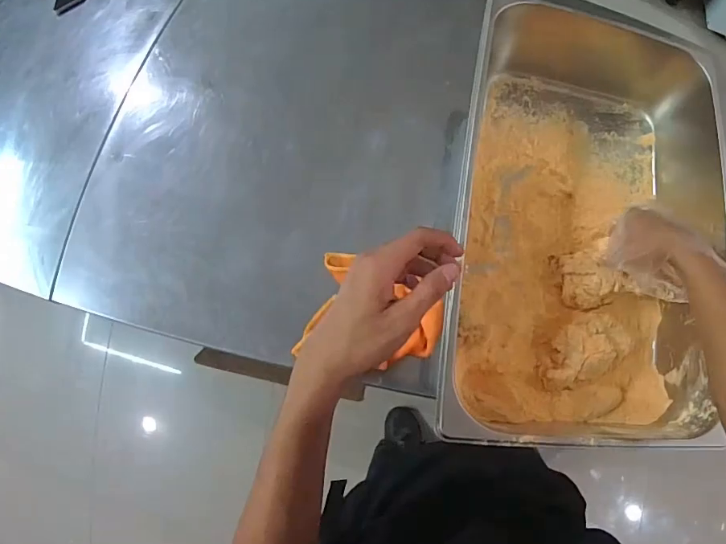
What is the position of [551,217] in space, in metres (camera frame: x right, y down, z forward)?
(0.240, -0.073, 0.600)

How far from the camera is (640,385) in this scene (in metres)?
0.54

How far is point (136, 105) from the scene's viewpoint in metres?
0.69

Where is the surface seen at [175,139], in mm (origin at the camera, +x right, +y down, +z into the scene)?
(-280, -187, 663)

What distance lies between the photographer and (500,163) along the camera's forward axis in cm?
62.4

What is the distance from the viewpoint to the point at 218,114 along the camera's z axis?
670 mm

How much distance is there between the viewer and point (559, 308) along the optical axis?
571mm

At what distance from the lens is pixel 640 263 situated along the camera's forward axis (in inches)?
17.68

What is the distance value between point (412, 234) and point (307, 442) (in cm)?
16.4

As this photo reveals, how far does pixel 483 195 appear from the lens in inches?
24.20

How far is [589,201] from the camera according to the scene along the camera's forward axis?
60.1cm

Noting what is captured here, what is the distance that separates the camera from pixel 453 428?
411 millimetres

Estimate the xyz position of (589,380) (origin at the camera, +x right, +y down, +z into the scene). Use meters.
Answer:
(0.266, 0.130, 0.533)
